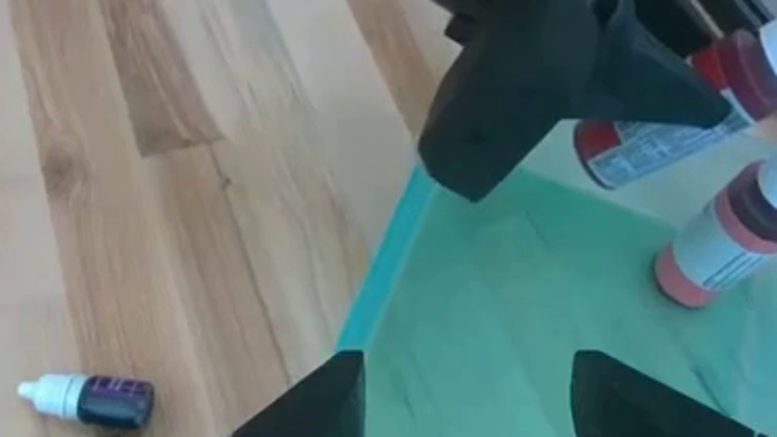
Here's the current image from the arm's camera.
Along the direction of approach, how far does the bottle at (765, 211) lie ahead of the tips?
6.0 in
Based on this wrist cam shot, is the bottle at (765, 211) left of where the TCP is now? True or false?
false
